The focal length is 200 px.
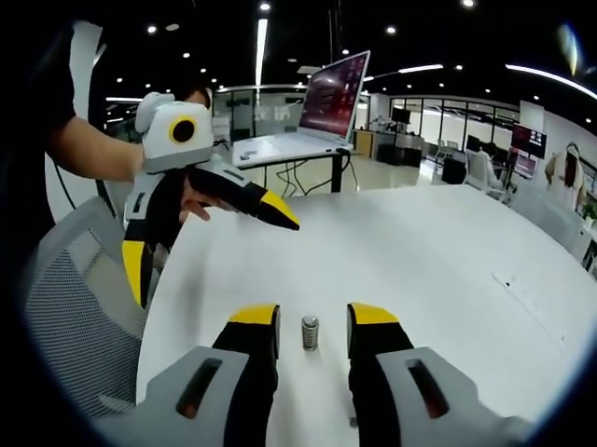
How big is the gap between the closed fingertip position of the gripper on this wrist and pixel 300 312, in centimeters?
11.4

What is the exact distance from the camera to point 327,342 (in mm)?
188

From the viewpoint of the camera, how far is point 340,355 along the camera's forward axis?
0.564 feet

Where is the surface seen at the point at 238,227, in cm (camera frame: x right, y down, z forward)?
(-14.7, 1.7, 40.8)

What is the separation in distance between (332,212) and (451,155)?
17.254 feet

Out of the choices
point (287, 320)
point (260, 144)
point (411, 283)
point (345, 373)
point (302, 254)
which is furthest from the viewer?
point (260, 144)

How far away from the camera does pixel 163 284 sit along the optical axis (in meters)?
0.244

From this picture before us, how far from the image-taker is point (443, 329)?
0.588 feet

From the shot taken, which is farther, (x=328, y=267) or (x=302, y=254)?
(x=302, y=254)

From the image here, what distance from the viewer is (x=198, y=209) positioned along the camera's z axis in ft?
0.810

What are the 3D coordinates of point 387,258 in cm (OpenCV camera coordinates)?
(13.9, 6.7, 31.7)

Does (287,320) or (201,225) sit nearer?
(287,320)

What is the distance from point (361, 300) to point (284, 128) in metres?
5.797

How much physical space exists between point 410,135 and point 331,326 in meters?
5.731

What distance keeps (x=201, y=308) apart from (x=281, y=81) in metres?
6.267

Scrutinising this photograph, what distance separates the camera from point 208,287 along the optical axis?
0.253m

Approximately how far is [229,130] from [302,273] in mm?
5806

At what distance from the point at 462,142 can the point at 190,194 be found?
6.365 metres

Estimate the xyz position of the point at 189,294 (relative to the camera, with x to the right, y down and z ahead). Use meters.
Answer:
(-0.170, 0.109, 0.236)

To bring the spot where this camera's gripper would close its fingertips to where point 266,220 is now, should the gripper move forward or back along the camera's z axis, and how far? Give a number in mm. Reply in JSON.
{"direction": "forward", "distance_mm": 76}

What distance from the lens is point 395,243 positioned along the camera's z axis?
1.167ft

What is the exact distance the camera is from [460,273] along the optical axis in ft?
0.869

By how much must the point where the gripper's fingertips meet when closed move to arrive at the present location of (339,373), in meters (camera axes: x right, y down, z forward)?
(0.028, 0.093, 0.026)

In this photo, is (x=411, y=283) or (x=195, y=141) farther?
(x=411, y=283)

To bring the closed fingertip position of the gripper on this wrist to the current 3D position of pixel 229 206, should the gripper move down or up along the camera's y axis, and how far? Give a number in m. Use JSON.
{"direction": "up", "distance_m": 0.079}

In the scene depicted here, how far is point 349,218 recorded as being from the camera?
17.57 inches

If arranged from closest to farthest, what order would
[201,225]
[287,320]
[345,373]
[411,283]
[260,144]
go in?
[345,373] → [287,320] → [411,283] → [201,225] → [260,144]
